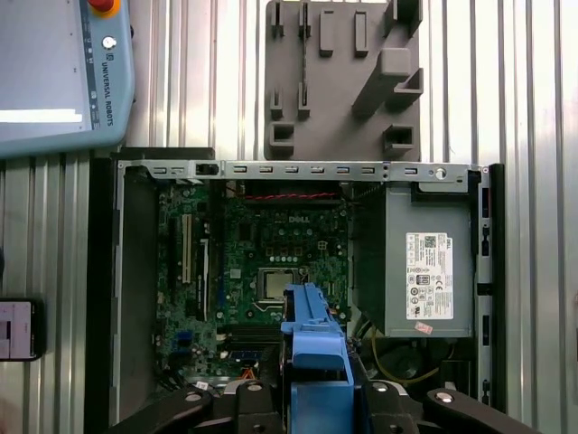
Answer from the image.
pixel (216, 57) behind the grey power-supply box at (424, 271) (depth): 16.1 cm
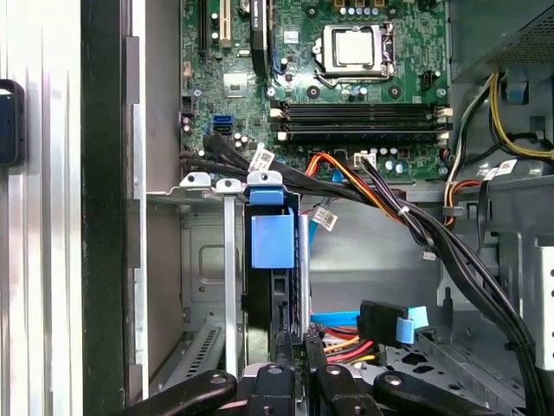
pixel (405, 256) behind pixel (485, 285) (depth): 10.5 cm
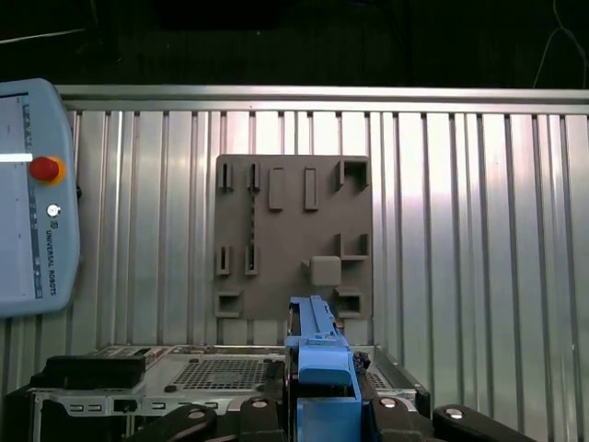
pixel (351, 63) behind pixel (566, 322) (depth): 83.6 cm
